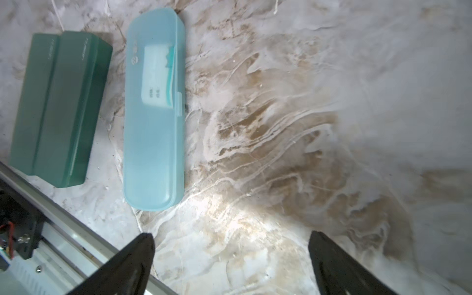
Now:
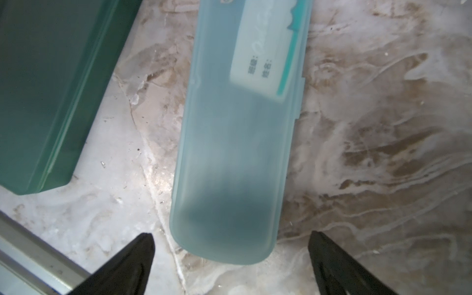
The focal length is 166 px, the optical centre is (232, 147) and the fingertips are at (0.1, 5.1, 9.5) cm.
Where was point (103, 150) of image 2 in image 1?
[97, 160]
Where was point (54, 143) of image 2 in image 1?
[70, 158]
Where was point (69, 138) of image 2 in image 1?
[78, 155]
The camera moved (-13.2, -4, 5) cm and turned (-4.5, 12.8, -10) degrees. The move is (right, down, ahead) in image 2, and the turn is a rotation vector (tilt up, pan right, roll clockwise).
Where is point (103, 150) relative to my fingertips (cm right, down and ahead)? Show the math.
In image 1: (97, 160)
Lens distortion: small
Corrected for the turn = (97, 160) rotated by (4.5, -12.8, 10) degrees = (21, 115)
Disparity in x = 21 - 103 = -82 px
Pixels from centre = 21 - 232 = -211 px
Depth = (focal length * move right - pixels from centre * move ahead) / disparity = (166 * (-13.2) - (-211) * 5) / (-82) = (-2191.2 - (-1055)) / (-82) = -1136.2 / (-82) = 13.9 cm
Right of the camera = (x - centre x) * depth / focal length = (103 - 232) * 13.9 / 166 = -10.8 cm
Down from the camera = (y - centre y) * depth / focal length = (150 - 147) * 13.9 / 166 = 0.3 cm
From the fingertips = (right, down, depth) - fingertips = (-10.8, 0.3, 13.9) - (0.1, 5.1, 9.5) = (-10.9, -4.8, 4.4) cm
Would closing now pinch that exact spot? no
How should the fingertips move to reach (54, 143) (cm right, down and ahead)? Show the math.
In image 1: (70, 158)
Lens distortion: small
Corrected for the turn = (70, 158) rotated by (4.5, -12.8, 10) degrees = (-24, 105)
Disparity in x = -24 - 54 = -78 px
Pixels from centre = -24 - 232 = -256 px
Depth = (focal length * move right - pixels from centre * move ahead) / disparity = (166 * (-13.2) - (-256) * 5) / (-78) = (-2191.2 - (-1280)) / (-78) = -911.2 / (-78) = 11.7 cm
Right of the camera = (x - centre x) * depth / focal length = (54 - 232) * 11.7 / 166 = -12.5 cm
Down from the camera = (y - centre y) * depth / focal length = (143 - 147) * 11.7 / 166 = -0.3 cm
From the fingertips = (right, down, depth) - fingertips = (-12.5, -0.3, 11.7) - (0.1, 5.1, 9.5) = (-12.6, -5.4, 2.2) cm
Would closing now pinch that exact spot? no
